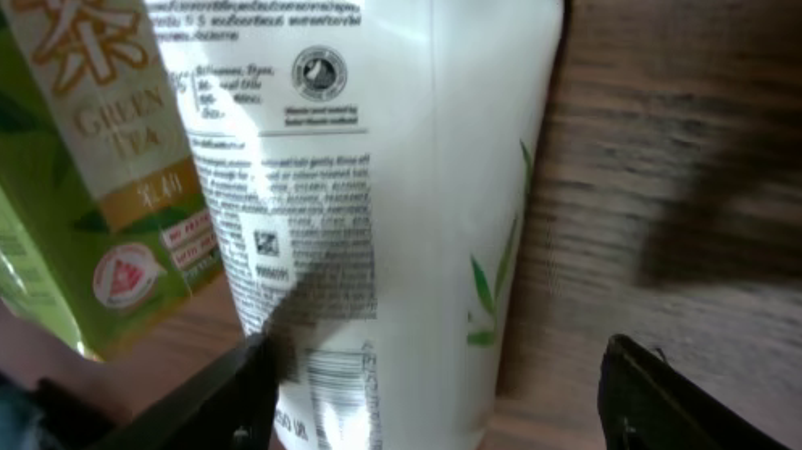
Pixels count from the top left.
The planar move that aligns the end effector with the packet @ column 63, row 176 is 7.5 cm left and 2.7 cm up.
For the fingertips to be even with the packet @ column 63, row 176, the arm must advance 2.2 cm.
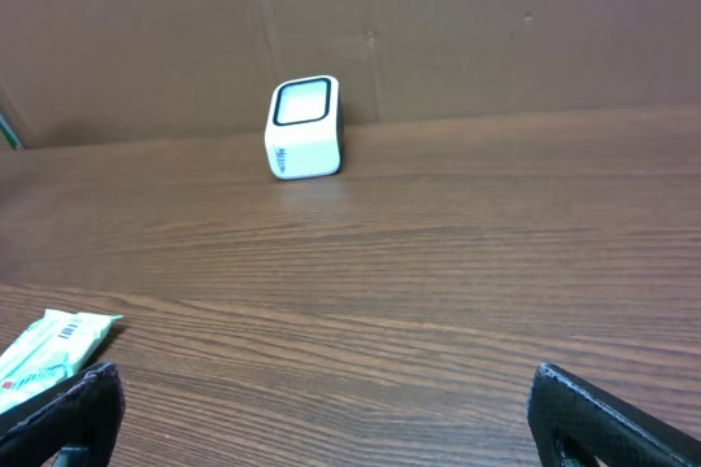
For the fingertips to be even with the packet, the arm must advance 18.2 cm.
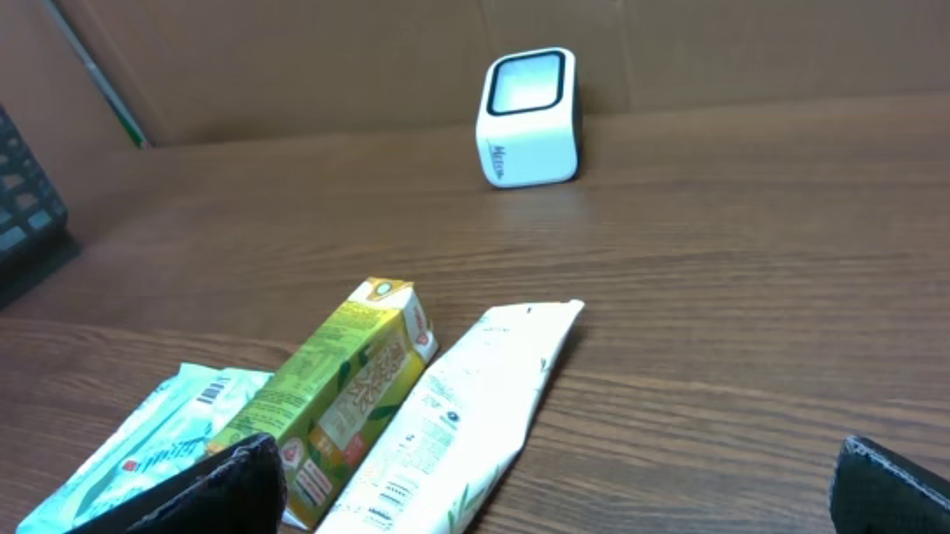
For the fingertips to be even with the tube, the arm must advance 13.8 cm.
